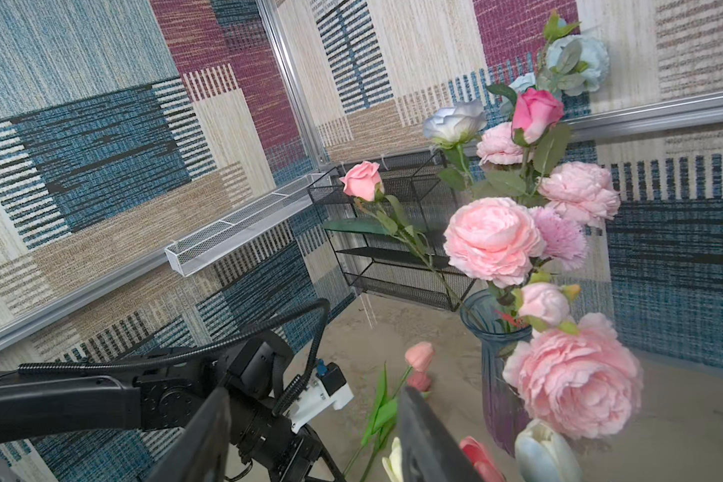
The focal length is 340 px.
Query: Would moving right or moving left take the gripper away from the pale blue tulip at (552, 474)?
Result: left
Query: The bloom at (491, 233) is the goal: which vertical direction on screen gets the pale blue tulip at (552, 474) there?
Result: up
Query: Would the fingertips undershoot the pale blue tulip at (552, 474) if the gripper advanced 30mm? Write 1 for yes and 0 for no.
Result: 1
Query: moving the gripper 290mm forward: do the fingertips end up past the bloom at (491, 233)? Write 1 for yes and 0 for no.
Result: 1
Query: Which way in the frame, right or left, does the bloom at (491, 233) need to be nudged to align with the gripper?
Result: left
